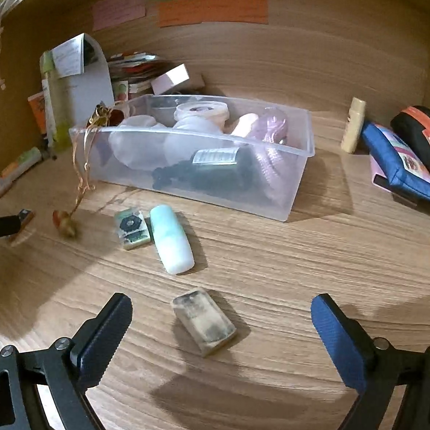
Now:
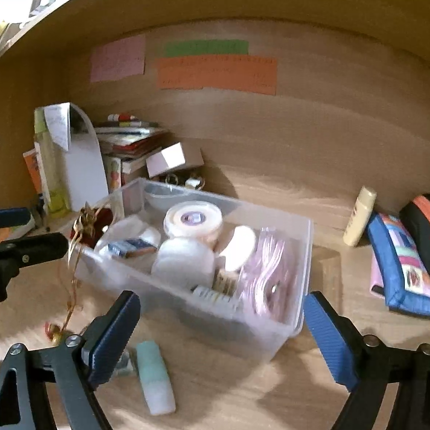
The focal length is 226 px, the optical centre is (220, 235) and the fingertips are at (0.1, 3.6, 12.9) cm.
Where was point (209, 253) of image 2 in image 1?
[218, 131]
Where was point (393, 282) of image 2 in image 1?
[393, 163]
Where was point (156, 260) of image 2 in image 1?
[168, 136]
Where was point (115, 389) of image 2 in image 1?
[126, 258]
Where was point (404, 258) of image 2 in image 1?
[400, 149]
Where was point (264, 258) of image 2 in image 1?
[269, 126]
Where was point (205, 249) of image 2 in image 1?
[214, 127]
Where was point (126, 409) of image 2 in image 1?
[137, 275]
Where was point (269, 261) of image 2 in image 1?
[273, 126]
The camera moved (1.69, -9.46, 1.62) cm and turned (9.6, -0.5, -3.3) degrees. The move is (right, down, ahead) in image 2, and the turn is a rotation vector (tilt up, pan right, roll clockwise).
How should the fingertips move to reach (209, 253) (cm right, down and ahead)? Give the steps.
Same point in image 1: (218, 131)
Lens distortion: too large to triangulate
Depth by eye ≈ 22.4 cm
Right of the camera = (x - centre x) * depth / focal length = (209 - 220) * 22.4 / 226 = -1.1 cm
Down from the camera = (y - centre y) * depth / focal length = (253 - 235) * 22.4 / 226 = 1.8 cm
Offset = (right, down, depth) - fingertips = (-1.1, 1.8, 22.4) - (0.1, 3.6, 12.9) = (-1.2, -1.8, 9.5) cm
Between the fingers? no
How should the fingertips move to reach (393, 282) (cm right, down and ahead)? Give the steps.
Same point in image 1: (393, 163)
Lens distortion: too large to triangulate
Depth by eye ≈ 19.8 cm
Right of the camera ≈ 19.9 cm
Down from the camera ≈ 5.5 cm
Offset = (right, down, depth) - fingertips = (19.9, 5.5, 19.8) - (0.1, 3.6, 12.9) = (19.8, 1.9, 6.9) cm
Between the fingers? no
